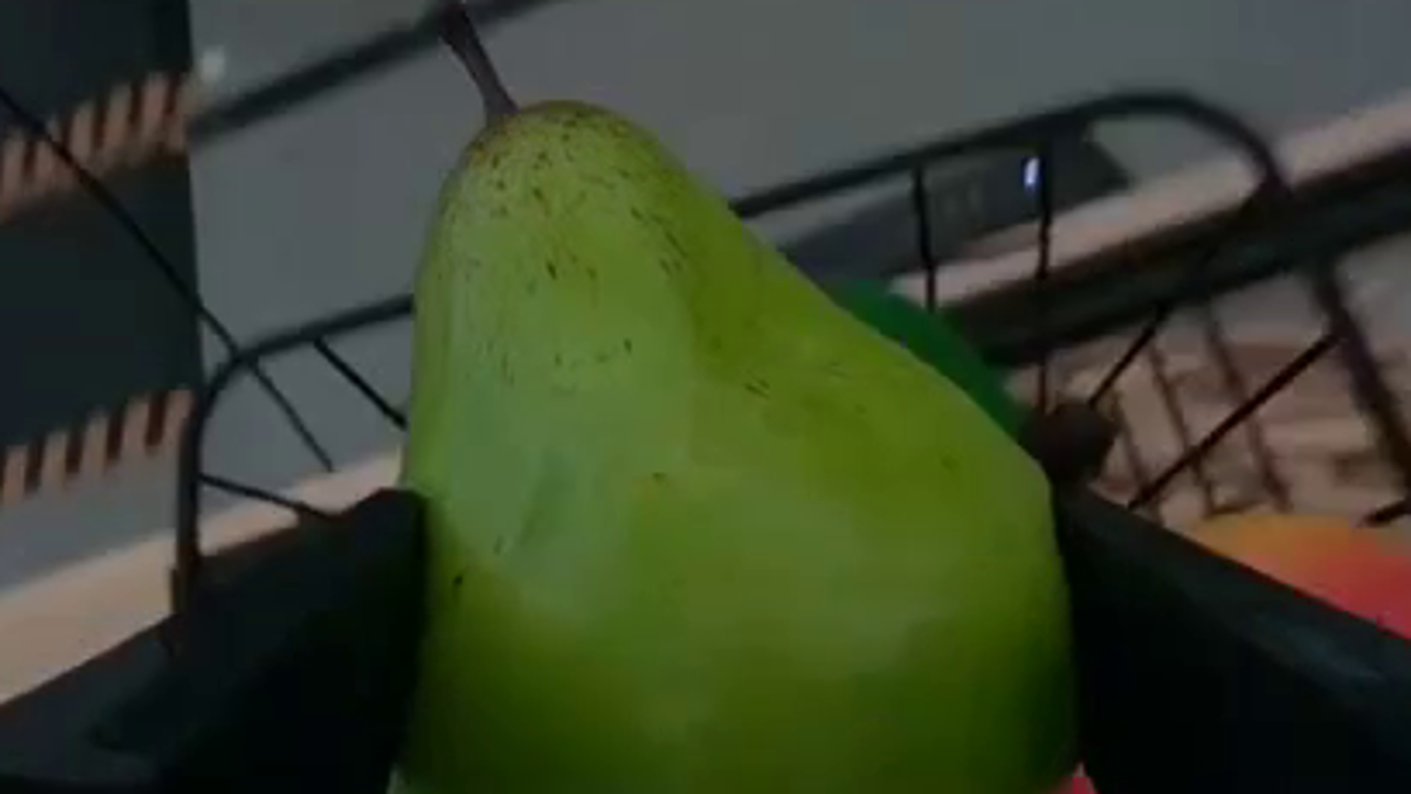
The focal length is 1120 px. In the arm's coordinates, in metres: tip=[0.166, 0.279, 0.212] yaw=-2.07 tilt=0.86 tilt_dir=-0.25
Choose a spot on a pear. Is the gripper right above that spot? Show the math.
Pear: at (719, 557)
Spot straight below the gripper: (742, 553)
Offset right in the image ≈ 0.003 m
Offset up in the image ≈ -0.008 m
Image right, in the arm's axes = (cos(yaw), sin(yaw)) = (cos(-2.07), sin(-2.07)) = (-0.479, -0.878)
Image up, in the arm's axes = (-sin(yaw), cos(yaw)) = (0.878, -0.479)
Move = offset right · image right + offset up · image up = 0.003 · (-0.479, -0.878) + (-0.008) · (0.878, -0.479) = (-0.008, 0.001) m
Goal = tip + move = (0.166, 0.279) + (-0.008, 0.001) = (0.158, 0.280) m
Length of the move = √((-0.008)² + 0.001²) = 0.008 m
Lined up (within 0.02 m)? 0.008 < 0.02, so yes
